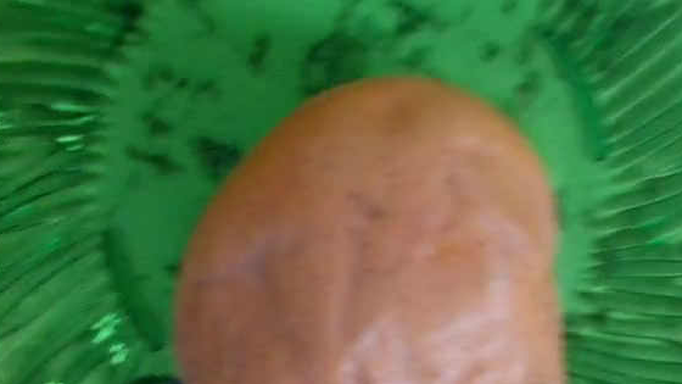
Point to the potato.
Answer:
(370, 294)

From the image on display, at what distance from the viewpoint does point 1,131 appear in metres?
0.235

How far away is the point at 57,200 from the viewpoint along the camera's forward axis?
239 millimetres

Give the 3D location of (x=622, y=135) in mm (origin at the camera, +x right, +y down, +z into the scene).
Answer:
(56, -11, 216)

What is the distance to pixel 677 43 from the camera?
209 millimetres

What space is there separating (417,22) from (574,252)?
0.057 metres

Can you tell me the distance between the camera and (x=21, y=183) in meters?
0.238

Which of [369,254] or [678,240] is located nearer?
[369,254]

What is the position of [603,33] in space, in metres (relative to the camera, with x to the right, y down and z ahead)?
(0.051, -0.031, 0.213)

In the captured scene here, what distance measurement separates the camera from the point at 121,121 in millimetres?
235

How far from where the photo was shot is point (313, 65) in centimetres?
22.7

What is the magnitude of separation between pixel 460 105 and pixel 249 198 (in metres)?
0.038

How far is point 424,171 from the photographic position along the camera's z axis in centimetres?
16.9

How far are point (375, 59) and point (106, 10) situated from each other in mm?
55

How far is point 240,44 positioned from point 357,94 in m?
0.054

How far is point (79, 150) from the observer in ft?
0.777

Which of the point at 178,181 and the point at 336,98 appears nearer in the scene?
the point at 336,98
